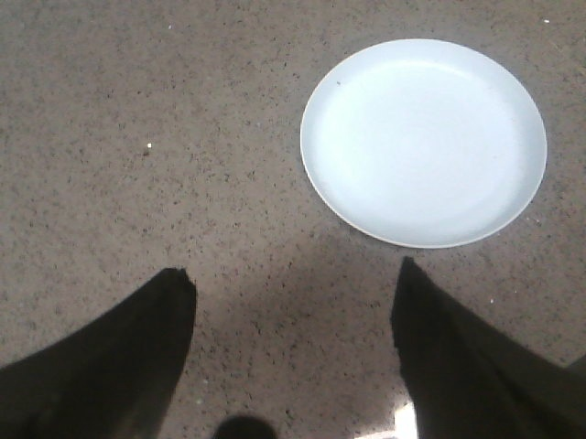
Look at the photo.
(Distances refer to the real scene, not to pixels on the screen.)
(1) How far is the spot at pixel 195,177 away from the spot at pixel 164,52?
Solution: Measured in 3D, the distance from the spot at pixel 195,177 to the spot at pixel 164,52 is 136 mm.
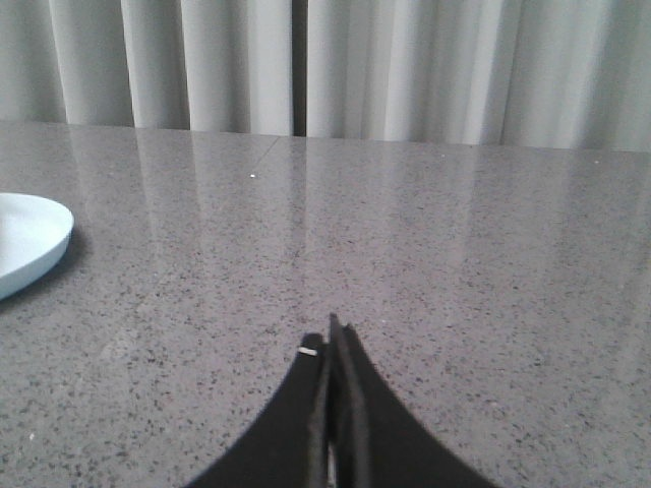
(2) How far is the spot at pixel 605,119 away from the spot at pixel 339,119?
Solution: Measured in 3D, the distance from the spot at pixel 605,119 to the spot at pixel 339,119 is 369 mm.
